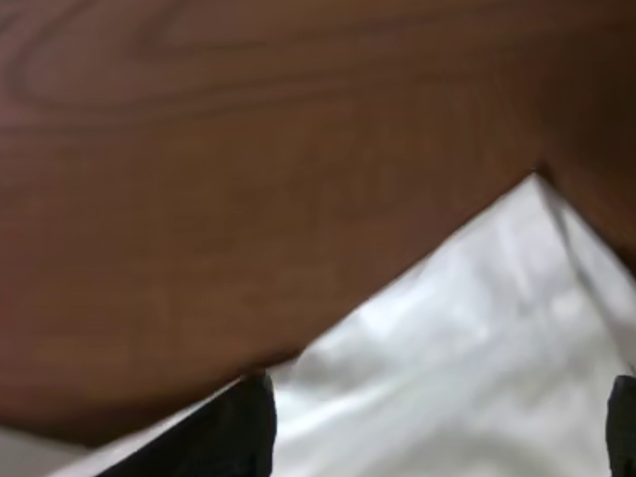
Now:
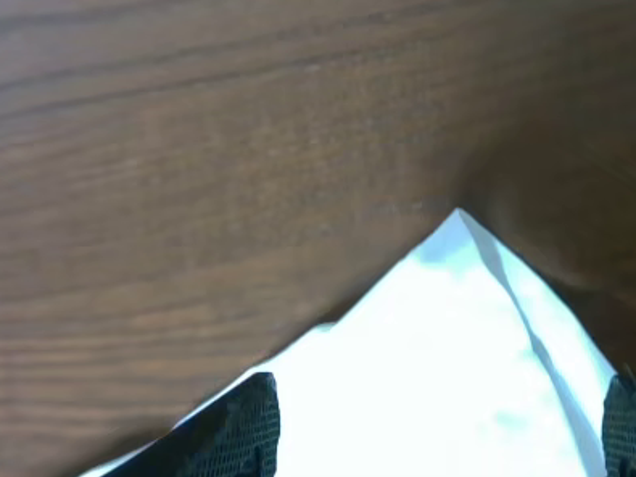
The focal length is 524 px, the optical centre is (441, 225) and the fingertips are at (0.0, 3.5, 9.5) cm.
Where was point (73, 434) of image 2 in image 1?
[225, 355]
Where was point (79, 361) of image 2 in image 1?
[232, 301]
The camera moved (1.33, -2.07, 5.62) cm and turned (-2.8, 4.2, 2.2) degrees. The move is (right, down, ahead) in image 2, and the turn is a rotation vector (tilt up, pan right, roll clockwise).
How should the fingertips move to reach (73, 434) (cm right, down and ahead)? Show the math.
In image 1: (225, 355)
Lens distortion: small
With the camera's turn undone = (225, 355) rotated by (2.8, -4.2, -2.2) degrees = (186, 341)
Disparity in x = 186 − 73 = 113 px
Pixels from centre = 186 − 441 = -255 px
Depth = (focal length × move right − pixels from centre × move ahead) / disparity = (524 × 1.33 − (-255) × 5.62) / 113 = (696.92 − (-1433.1)) / 113 = 2130.02 / 113 = 18.8 cm
Right of the camera ≈ -13.4 cm
Down from the camera ≈ 7.6 cm
Offset = (right, down, depth) − fingertips = (-13.4, 7.6, 18.8) − (0.0, 3.5, 9.5) = (-13.4, 4.1, 9.3) cm
Is that point where the fingertips would close? no
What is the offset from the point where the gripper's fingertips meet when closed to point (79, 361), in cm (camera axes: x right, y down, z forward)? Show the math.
In image 1: (232, 301)
Lens distortion: small
With the camera's turn undone = (232, 301) rotated by (2.8, -4.2, -2.2) degrees = (190, 286)
Disparity in x = 190 − 79 = 111 px
Pixels from centre = 190 − 441 = -251 px
Depth = (focal length × move right − pixels from centre × move ahead) / disparity = (524 × 1.33 − (-251) × 5.62) / 111 = (696.92 − (-1410.62)) / 111 = 2107.54 / 111 = 19.0 cm
Right of the camera ≈ -13.3 cm
Down from the camera ≈ 5.0 cm
Offset = (right, down, depth) − fingertips = (-13.3, 5.0, 19.0) − (0.0, 3.5, 9.5) = (-13.3, 1.5, 9.5) cm
Is that point where the fingertips would close? no
